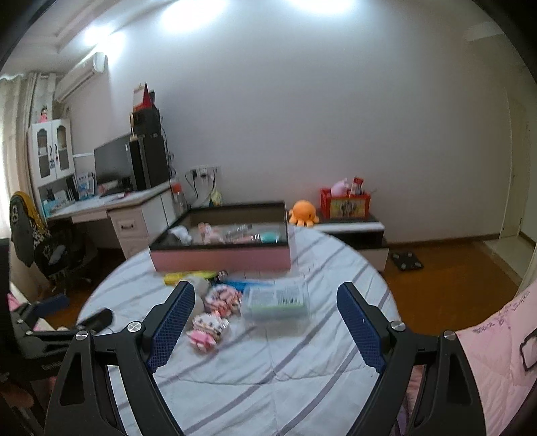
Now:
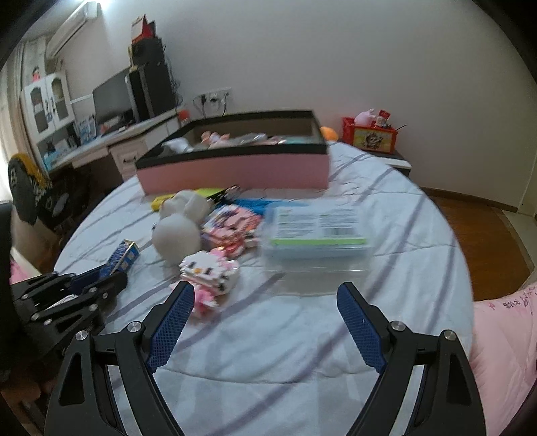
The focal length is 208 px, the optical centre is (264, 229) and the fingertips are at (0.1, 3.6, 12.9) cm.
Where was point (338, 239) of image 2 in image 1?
[288, 305]
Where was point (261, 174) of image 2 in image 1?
[243, 262]
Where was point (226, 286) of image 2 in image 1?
[221, 333]
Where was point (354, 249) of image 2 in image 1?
[298, 311]
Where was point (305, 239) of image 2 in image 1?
[268, 306]
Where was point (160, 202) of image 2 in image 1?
[171, 279]
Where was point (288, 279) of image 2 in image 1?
[258, 329]
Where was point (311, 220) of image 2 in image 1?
[271, 295]
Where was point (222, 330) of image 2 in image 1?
[219, 357]
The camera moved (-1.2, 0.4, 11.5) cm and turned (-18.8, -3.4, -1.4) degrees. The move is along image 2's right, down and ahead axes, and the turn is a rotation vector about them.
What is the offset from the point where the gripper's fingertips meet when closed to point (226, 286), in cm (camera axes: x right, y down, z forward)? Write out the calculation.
In image 1: (221, 333)
Lens distortion: too large to triangulate
Estimated depth ≈ 14.4 cm
Right of the camera ≈ -2.7 cm
Down from the camera ≈ 4.1 cm
From the fingertips = (right, down, depth) − fingertips = (-2.7, 4.1, 14.4) − (0.1, 3.6, 12.9) = (-2.8, 0.5, 1.5) cm
Between the fingers? maybe
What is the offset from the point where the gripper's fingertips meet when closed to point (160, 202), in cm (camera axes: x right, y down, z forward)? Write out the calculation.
In image 1: (171, 279)
Lens distortion: small
Corrected for the turn = (171, 279) rotated by (18.8, 3.4, 1.4) degrees = (187, 207)
Parallax in x = 187 − 160 = 27 px
Pixels from centre = 187 − 264 = -77 px
Depth = (focal length × move right − pixels from centre × move ahead) / parallax = (208 × (-1.2) − (-77) × 11.5) / 27 = (-249.6 − (-885.5)) / 27 = 635.9 / 27 = 23.6 cm
Right of the camera ≈ -13.0 cm
Down from the camera ≈ -3.5 cm
From the fingertips = (right, down, depth) − fingertips = (-13.0, -3.5, 23.6) − (0.1, 3.6, 12.9) = (-13.1, -7.1, 10.7) cm
Between the fingers? no
